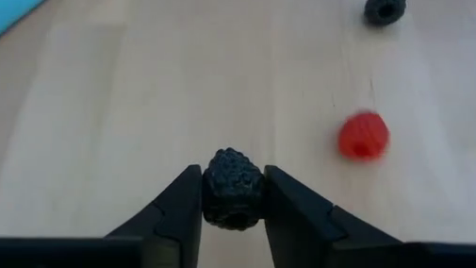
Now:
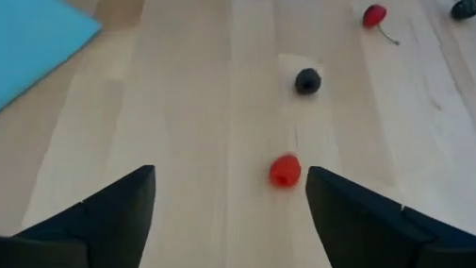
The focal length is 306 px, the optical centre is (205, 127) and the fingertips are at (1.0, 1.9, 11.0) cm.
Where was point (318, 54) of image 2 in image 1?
out of view
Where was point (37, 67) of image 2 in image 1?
[2, 13]
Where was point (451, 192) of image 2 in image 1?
out of view
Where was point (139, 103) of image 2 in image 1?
[142, 51]
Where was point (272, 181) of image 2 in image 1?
[343, 151]
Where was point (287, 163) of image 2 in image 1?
[367, 126]
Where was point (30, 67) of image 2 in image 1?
out of view
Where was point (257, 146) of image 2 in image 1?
[316, 105]
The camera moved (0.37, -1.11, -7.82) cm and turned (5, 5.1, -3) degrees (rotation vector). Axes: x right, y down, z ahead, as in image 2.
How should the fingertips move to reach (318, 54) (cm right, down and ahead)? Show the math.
Same point in image 1: out of view, so can't triangulate
Depth: about 31.7 cm
Right of the camera = (x - centre x) * depth / focal length = (318 - 205) * 31.7 / 306 = 11.7 cm
Down from the camera = (y - centre y) * depth / focal length = (54 - 127) * 31.7 / 306 = -7.6 cm
From the fingertips = (right, down, depth) - fingertips = (11.7, -7.6, 31.7) - (1.0, 1.9, 11.0) = (10.7, -9.5, 20.7) cm
Would the fingertips close on that exact spot? no
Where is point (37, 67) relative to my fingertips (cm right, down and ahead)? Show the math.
Same point in image 1: (2, 13)
Lens distortion: small
Corrected for the turn = (2, 13) rotated by (-5, -5.1, 3) degrees = (-27, 25)
Parallax in x = -27 - 37 = -64 px
Pixels from centre = -27 - 205 = -232 px
Depth = (focal length * move right - pixels from centre * move ahead) / parallax = (306 * 0.37 - (-232) * (-7.82)) / (-64) = (113.22 - 1814.24) / (-64) = -1701.02 / (-64) = 26.6 cm
Right of the camera: about -14.8 cm
Down from the camera: about -5.3 cm
From the fingertips = (right, down, depth) - fingertips = (-14.8, -5.3, 26.6) - (1.0, 1.9, 11.0) = (-15.8, -7.2, 15.6) cm
Would the fingertips close on that exact spot? no
